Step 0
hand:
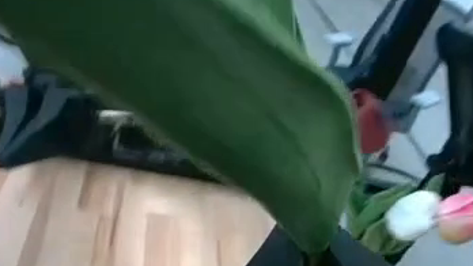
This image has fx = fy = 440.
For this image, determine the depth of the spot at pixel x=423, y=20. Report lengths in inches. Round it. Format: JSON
{"value_in": 22}
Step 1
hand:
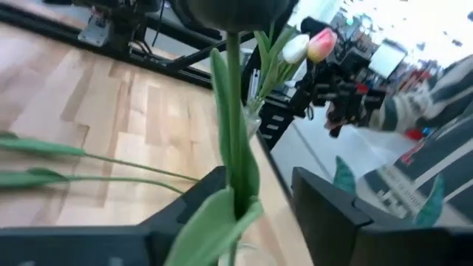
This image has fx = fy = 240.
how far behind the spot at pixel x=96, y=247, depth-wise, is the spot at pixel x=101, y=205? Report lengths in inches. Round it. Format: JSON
{"value_in": 11}
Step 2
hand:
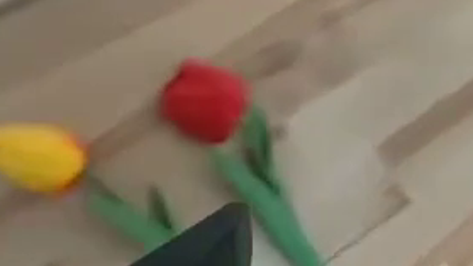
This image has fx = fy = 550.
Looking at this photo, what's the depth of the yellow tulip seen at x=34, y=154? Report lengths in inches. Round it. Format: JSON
{"value_in": 12}
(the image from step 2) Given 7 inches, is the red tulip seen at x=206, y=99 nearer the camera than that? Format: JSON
{"value": false}
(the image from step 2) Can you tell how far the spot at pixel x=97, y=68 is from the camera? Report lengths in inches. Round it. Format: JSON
{"value_in": 13}
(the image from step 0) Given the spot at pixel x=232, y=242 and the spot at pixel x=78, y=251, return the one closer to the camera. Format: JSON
{"value": "spot at pixel x=78, y=251"}
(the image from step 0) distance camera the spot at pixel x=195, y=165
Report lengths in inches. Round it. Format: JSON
{"value_in": 27}
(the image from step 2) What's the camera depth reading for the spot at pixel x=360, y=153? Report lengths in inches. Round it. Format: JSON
{"value_in": 14}
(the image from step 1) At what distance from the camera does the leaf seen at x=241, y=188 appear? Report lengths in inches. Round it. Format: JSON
{"value_in": 4}
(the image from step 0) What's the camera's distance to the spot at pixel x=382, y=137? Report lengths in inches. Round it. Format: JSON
{"value_in": 12}
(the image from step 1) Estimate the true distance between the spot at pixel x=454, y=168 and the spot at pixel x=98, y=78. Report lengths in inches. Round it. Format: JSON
{"value_in": 32}
